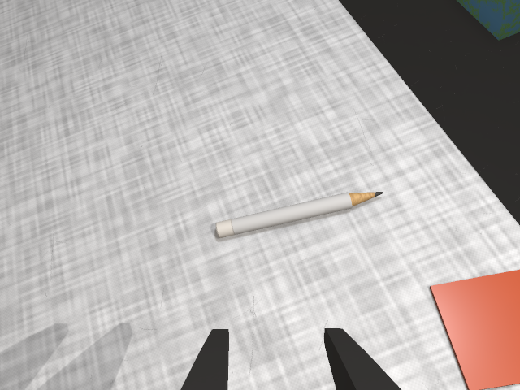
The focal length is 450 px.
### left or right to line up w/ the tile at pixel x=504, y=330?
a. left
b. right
b

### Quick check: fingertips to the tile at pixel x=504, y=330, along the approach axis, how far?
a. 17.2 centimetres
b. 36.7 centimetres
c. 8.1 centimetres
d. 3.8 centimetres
a

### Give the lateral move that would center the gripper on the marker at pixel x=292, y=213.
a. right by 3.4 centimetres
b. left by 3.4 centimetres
a

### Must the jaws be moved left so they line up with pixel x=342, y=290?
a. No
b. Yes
a

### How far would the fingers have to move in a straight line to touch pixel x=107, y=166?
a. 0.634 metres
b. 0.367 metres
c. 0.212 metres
b

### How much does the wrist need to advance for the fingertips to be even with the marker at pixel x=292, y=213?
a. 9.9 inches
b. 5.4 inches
a

